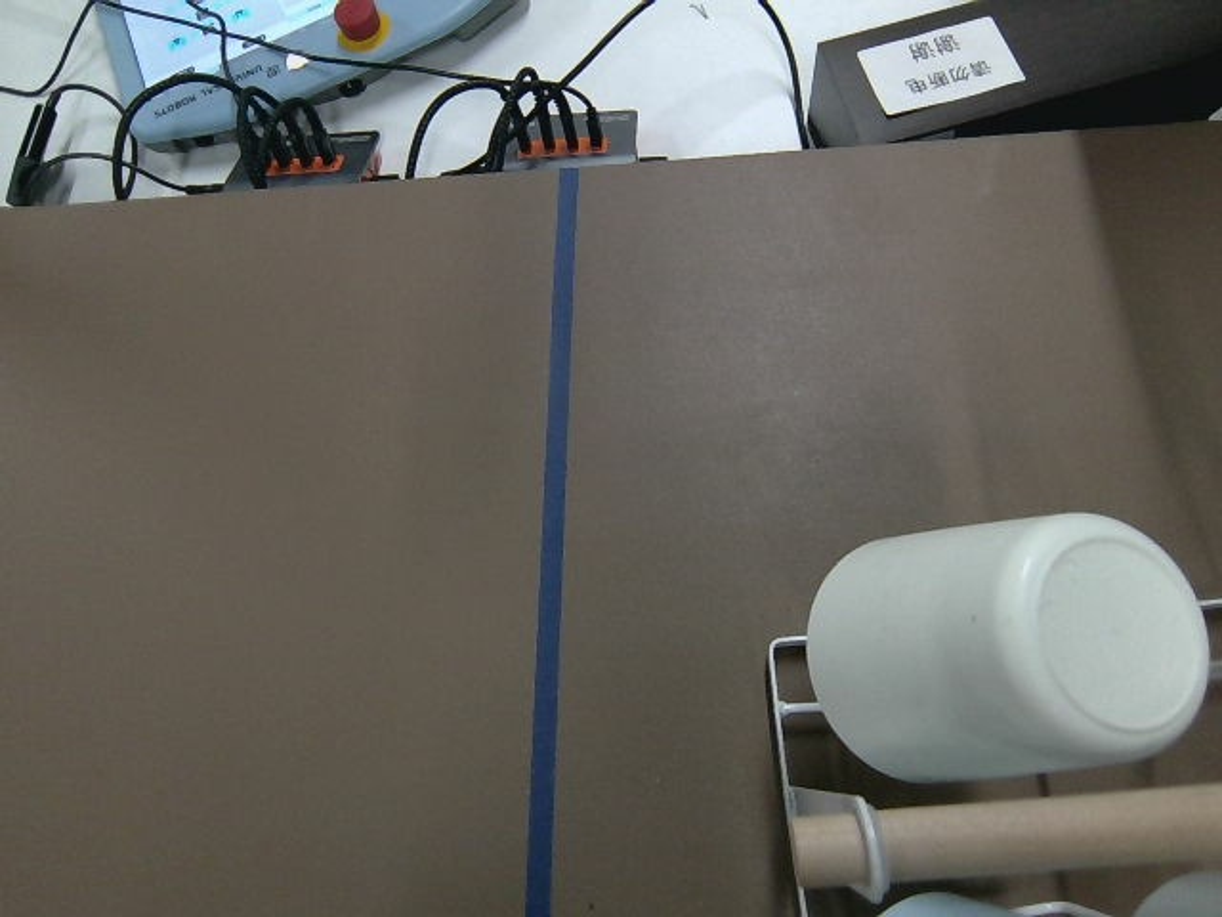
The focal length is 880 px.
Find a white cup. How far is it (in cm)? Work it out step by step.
Pixel: (1016, 648)
Endpoints: (993, 524), (1021, 773)
Apparent size = √((1021 - 993)² + (773 - 524)²) = 251 px
Real size ≈ 6.3 cm
Distance from the camera = focal length × real size / apparent size = 880 × 6.3 / 251 = 22.1 cm
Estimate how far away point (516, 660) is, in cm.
37.1
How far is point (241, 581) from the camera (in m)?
0.398
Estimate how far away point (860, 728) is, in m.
0.253
